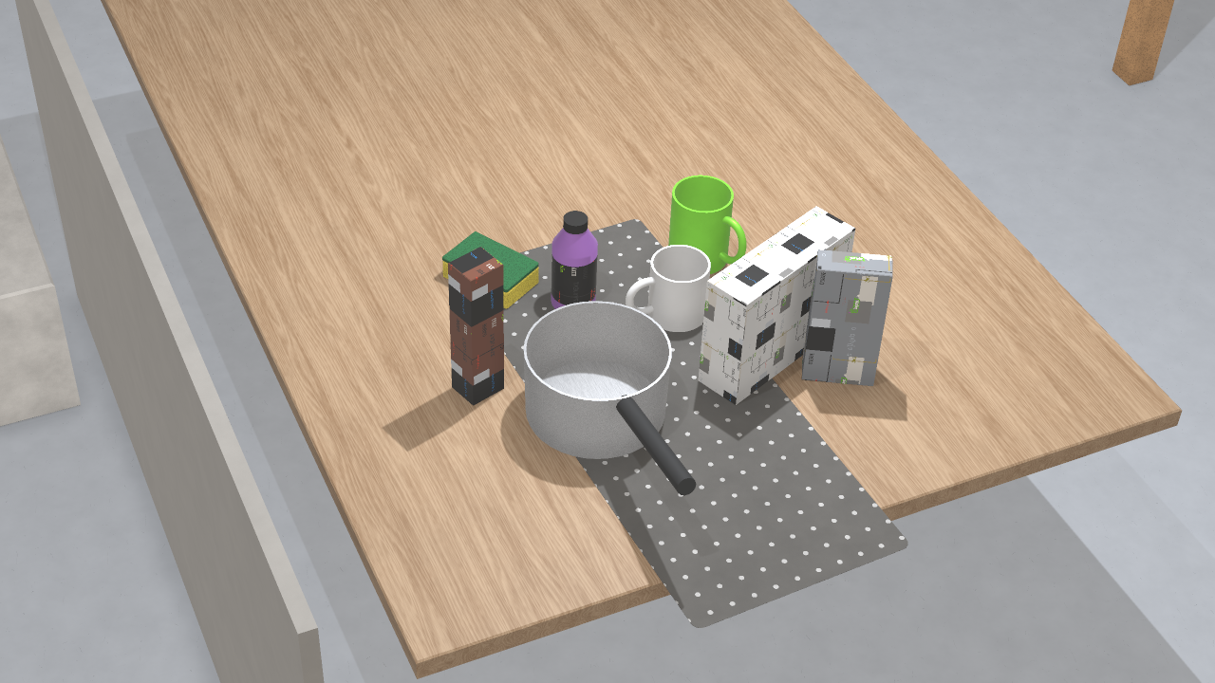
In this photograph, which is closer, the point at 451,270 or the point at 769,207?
the point at 451,270

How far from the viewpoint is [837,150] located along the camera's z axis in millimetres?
2585

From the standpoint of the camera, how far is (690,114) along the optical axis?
2638 millimetres

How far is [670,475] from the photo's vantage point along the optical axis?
1946 mm

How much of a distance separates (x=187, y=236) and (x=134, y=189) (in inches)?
7.29

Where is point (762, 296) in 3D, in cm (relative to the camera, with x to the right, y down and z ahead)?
(17.7, -5.1, 210.8)

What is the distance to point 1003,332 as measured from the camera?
2.310 meters

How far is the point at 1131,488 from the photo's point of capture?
9.861 feet

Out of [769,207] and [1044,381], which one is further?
[769,207]

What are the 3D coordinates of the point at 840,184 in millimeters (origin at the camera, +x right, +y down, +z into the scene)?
(318, -214, 2526)

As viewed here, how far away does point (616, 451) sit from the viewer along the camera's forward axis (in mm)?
2119

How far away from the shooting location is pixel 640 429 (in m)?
2.015

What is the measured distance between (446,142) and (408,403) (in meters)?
0.522

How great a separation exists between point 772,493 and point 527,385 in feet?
1.001

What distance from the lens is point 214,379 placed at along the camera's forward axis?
3.124 m

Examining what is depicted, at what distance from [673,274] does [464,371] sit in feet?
1.047

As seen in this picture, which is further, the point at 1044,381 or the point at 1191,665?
the point at 1191,665
